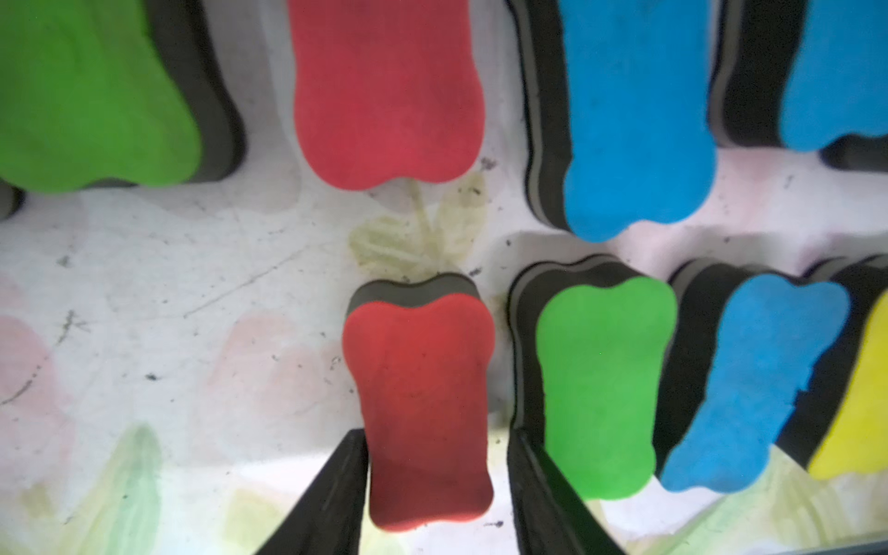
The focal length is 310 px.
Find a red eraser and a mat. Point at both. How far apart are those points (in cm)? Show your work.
Red eraser: at (423, 398), depth ≈ 8.3 cm
Mat: at (193, 288), depth ≈ 8.6 cm
Difference across the image ≈ 7.0 cm
Depth difference = 8.6 - 8.3 = 0.3 cm
Straight-line distance = sqrt(difference across the image^2 + depth difference^2) = sqrt(7.0^2 + 0.3^2) = 7.0 cm
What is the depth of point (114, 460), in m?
0.100
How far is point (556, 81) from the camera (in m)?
0.064
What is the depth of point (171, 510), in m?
0.108
